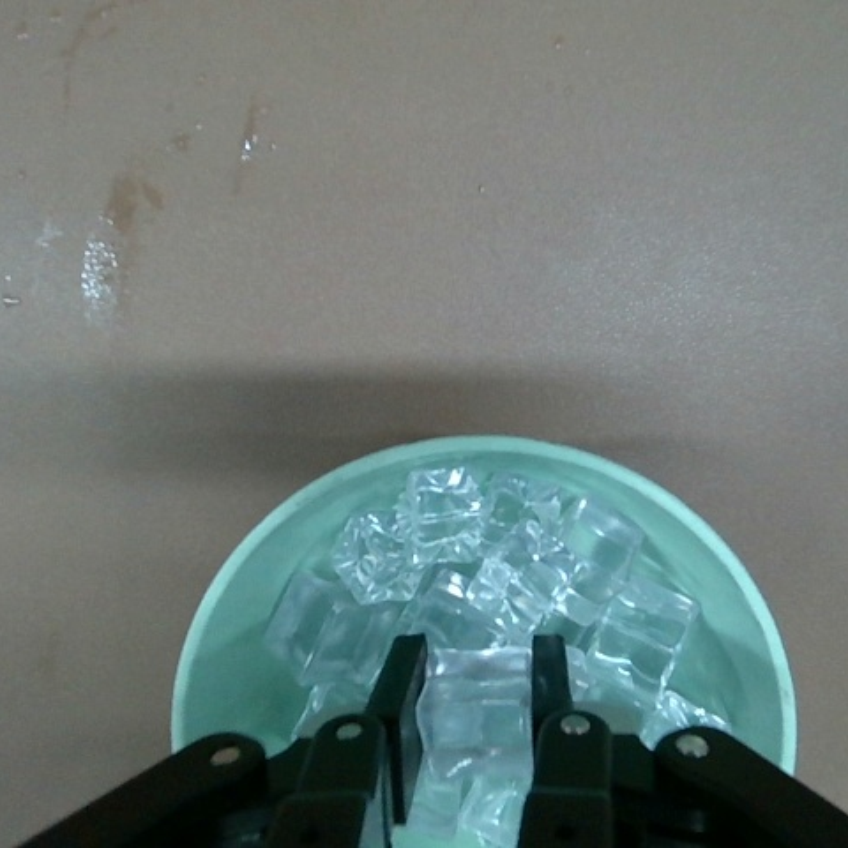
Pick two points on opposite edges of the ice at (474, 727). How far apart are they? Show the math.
True size ≈ 3.0 cm
Edge pixels: (474, 651), (474, 776)
Apparent size = 776 - 651 = 125 px
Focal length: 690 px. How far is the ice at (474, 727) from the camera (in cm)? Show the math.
Depth = focal length × true size / apparent size = 690 × 3.0 / 125 = 16.6 cm
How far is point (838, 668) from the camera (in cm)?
20.1
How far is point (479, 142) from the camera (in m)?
0.184
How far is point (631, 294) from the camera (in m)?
0.189
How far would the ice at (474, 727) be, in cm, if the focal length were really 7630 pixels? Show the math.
Depth = focal length × true size / apparent size = 7630 × 3.0 / 125 = 183.1 cm
